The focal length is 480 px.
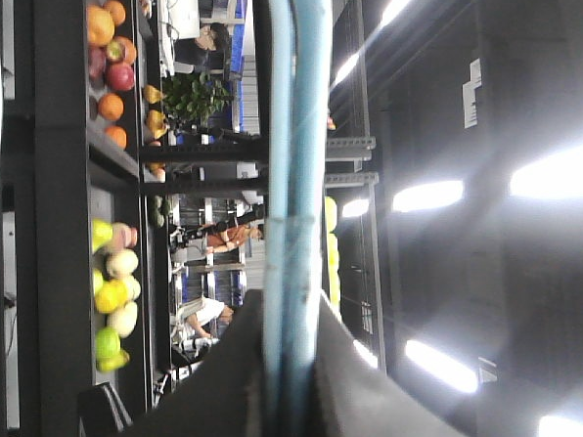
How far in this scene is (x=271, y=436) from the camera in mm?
88

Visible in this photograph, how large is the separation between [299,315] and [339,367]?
0.050ft

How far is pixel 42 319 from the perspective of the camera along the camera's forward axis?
966 millimetres

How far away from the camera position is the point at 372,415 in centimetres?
7.0

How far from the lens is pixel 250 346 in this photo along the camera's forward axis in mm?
93

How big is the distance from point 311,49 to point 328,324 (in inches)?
2.10

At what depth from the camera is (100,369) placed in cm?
122.3

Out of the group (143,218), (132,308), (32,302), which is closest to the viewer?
(32,302)

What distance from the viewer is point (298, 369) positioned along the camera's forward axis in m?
0.099

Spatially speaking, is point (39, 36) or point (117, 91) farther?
point (117, 91)

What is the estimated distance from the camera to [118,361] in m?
1.262

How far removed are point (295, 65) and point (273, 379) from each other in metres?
0.056

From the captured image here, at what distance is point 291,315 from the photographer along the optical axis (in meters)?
0.090

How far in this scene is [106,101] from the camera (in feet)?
4.521

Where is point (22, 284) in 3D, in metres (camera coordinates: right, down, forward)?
(-0.534, 0.131, 0.969)

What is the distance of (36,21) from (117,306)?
72.7cm

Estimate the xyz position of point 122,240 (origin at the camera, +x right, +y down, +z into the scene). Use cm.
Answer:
(-47.9, 6.1, 138.0)

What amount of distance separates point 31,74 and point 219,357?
1.180 meters

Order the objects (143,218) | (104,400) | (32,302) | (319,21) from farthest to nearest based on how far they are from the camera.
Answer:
(143,218), (32,302), (104,400), (319,21)

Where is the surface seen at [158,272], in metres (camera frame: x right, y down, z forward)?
(-0.632, 0.256, 2.321)

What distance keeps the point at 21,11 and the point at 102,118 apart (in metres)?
0.385

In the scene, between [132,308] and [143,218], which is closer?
[132,308]
